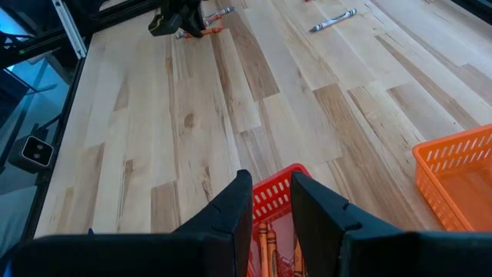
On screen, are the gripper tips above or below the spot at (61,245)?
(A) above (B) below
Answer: A
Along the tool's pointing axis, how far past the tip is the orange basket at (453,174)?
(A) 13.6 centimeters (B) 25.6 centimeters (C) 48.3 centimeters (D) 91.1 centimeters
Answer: A
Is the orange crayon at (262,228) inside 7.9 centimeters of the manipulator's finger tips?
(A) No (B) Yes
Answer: A
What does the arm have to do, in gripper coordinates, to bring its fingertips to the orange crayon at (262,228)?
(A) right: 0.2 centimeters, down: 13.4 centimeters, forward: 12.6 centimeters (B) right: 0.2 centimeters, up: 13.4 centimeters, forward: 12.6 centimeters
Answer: A
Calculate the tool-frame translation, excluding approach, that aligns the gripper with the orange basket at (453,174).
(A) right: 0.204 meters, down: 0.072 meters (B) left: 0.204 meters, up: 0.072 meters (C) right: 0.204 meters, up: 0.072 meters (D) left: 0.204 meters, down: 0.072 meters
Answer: A
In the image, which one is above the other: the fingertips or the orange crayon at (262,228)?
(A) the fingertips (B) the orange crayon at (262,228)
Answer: A
